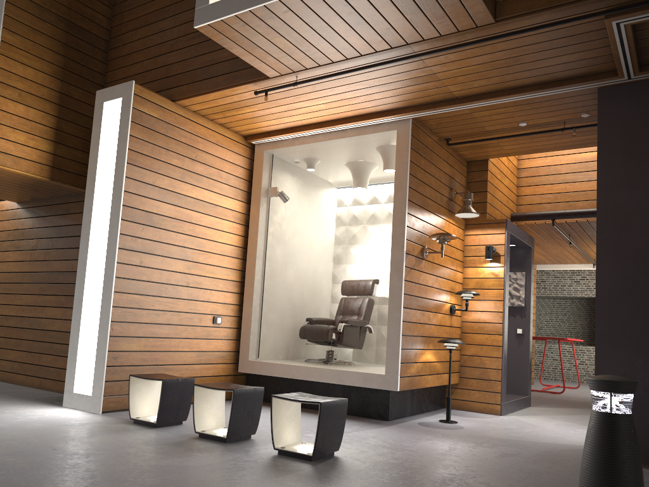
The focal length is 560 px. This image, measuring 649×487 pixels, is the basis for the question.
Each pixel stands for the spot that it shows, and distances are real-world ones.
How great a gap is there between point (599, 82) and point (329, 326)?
3661 millimetres

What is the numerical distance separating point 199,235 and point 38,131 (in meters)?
1.91

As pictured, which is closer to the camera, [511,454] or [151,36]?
[511,454]

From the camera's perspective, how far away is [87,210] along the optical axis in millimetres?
5426

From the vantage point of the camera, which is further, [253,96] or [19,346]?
[19,346]

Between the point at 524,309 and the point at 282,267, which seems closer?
the point at 282,267

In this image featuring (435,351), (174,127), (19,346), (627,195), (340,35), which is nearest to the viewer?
(340,35)

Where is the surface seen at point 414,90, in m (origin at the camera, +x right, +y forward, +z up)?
(0.82, 5.08, 1.64)

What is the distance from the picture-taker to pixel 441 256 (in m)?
5.76

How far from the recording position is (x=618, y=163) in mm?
4673

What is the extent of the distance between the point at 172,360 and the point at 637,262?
4.32 meters

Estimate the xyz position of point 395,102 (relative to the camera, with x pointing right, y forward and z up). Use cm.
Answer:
(68, 538, 162)

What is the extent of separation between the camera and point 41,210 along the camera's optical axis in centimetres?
676

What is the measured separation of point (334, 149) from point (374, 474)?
401cm

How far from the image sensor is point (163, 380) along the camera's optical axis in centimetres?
447

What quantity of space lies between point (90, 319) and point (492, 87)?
419cm

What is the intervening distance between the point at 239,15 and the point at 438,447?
357 cm

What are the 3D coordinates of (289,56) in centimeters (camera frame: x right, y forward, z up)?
(-29, 460, 176)

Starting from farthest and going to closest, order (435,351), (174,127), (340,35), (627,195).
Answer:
(435,351), (174,127), (627,195), (340,35)

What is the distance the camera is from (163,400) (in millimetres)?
4481

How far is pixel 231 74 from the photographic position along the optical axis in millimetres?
5283

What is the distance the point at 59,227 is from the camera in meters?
6.51

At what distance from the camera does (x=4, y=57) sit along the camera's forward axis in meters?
5.45
